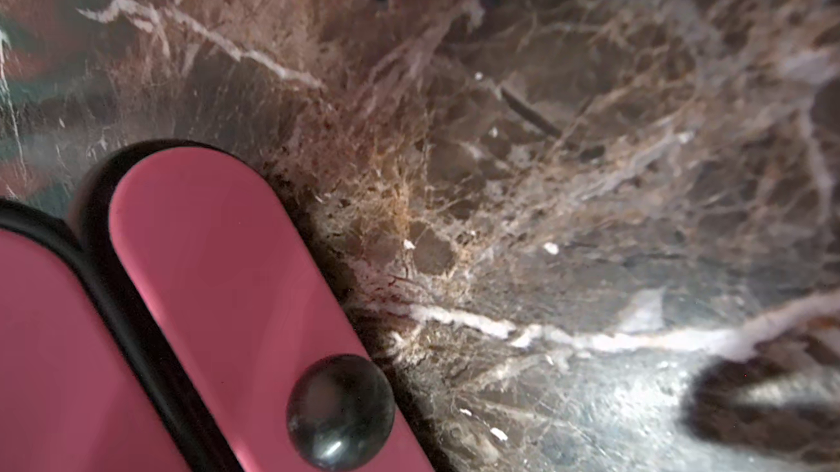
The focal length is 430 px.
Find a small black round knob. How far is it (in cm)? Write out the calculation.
Pixel: (341, 405)
Edge pixels: (303, 375), (378, 450)
Size in the image = √((378 − 303)² + (450 − 375)²) = 106 px
Real size ≈ 2.9 cm
Distance = focal length × real size / size in the image = 430 × 2.9 / 106 = 11.8 cm
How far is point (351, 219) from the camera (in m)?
0.146
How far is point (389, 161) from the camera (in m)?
0.127
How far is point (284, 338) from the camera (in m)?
0.133
